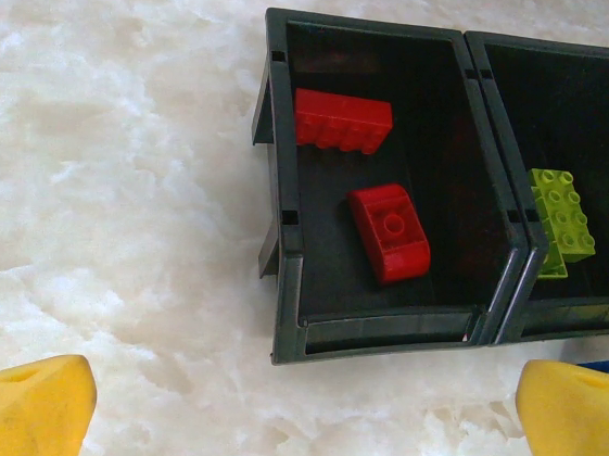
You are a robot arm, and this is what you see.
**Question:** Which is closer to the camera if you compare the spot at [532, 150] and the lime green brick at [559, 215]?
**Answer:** The lime green brick at [559, 215].

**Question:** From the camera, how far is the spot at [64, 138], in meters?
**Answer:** 0.259 meters.

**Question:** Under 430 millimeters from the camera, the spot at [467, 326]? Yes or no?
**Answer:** Yes.

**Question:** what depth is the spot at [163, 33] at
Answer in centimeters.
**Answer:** 30.6 centimeters.

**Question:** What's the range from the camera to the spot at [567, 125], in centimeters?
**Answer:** 31.4 centimeters.

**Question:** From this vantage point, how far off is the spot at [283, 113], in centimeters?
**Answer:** 20.4 centimeters.

